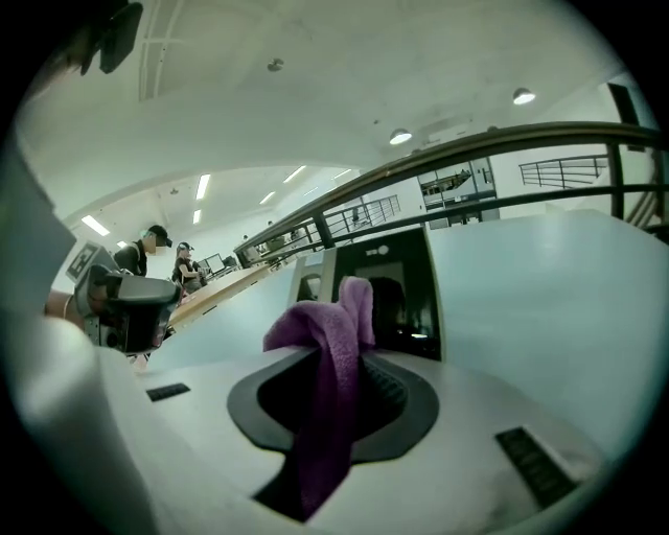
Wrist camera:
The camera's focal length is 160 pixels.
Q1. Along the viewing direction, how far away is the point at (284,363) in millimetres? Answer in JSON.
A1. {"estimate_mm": 74}

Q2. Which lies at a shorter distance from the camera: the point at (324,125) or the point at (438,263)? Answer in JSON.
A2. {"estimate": "point at (438,263)"}

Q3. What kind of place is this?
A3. It is a large indoor room with white walls, ceiling lights, black railings and people at desks.

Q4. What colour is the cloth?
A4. Purple.

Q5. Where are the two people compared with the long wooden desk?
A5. The two people are next to the long wooden desk.

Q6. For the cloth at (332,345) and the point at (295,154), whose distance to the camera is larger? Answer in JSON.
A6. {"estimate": "point at (295,154)"}

